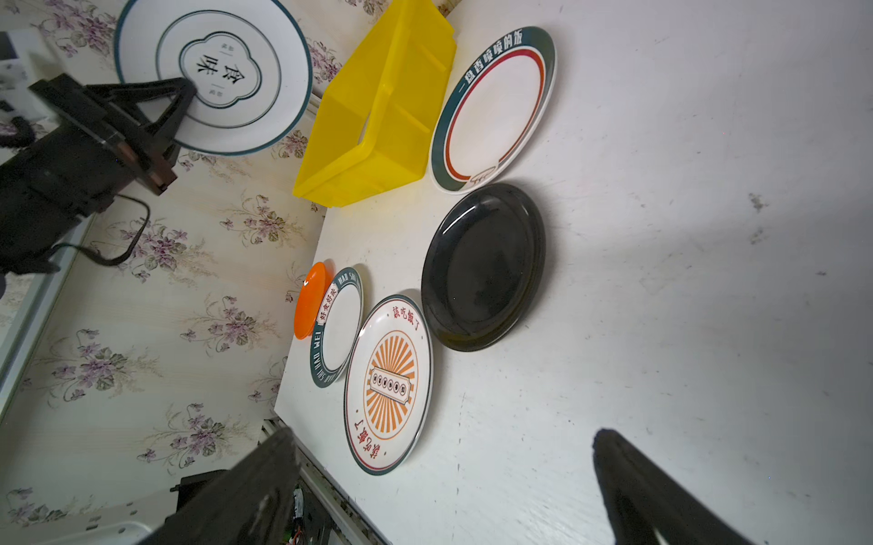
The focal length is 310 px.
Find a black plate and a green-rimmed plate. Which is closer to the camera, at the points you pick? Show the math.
Black plate: at (486, 252), depth: about 29.8 cm
Green-rimmed plate: at (341, 313), depth: about 51.5 cm
Comparison: 29.8 < 51.5
Closer: black plate
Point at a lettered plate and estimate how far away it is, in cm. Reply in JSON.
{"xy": [498, 99], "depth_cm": 34.8}
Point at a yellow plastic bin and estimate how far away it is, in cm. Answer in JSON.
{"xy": [380, 106], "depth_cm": 37.7}
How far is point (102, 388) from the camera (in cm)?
54.1
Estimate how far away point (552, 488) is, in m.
0.20
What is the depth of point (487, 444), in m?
0.24
